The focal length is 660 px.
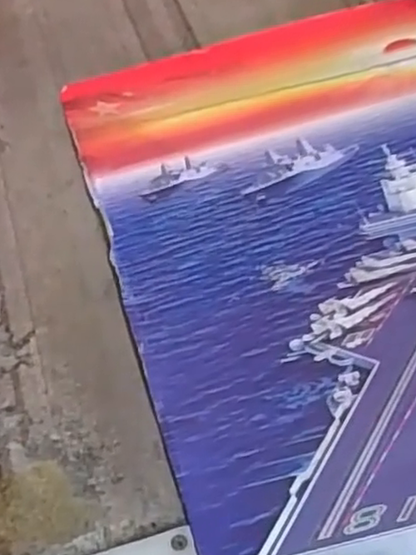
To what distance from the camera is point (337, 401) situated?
0.342m

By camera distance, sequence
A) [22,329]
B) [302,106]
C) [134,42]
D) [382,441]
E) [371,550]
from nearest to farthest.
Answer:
[371,550]
[382,441]
[22,329]
[302,106]
[134,42]

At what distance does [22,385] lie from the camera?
1.177ft

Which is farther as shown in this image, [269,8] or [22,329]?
[269,8]

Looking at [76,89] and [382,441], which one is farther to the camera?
[76,89]

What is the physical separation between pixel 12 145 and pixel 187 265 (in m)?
0.169

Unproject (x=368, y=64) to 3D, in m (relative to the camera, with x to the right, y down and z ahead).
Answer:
(0.119, -0.157, 0.484)

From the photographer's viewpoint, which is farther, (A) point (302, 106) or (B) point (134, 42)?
(B) point (134, 42)

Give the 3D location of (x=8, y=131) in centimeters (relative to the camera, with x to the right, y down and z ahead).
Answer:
(-14.3, -10.5, 48.1)

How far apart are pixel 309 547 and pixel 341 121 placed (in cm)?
28.6

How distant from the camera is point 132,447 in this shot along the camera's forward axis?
336 mm

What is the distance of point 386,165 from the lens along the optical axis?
433 mm

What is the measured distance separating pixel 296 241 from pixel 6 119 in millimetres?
237

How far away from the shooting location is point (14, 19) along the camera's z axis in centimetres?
55.6

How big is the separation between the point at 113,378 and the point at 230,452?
3.01 inches

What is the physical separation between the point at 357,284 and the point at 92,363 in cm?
15.9

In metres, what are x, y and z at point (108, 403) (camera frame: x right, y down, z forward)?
(-0.053, 0.067, 0.350)

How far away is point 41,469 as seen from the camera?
332 mm

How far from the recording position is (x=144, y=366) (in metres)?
0.357

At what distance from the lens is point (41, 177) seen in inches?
17.68

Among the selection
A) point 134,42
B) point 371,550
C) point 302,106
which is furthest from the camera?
point 134,42

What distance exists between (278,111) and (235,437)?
23.9cm

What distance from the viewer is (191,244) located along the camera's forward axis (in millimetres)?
407
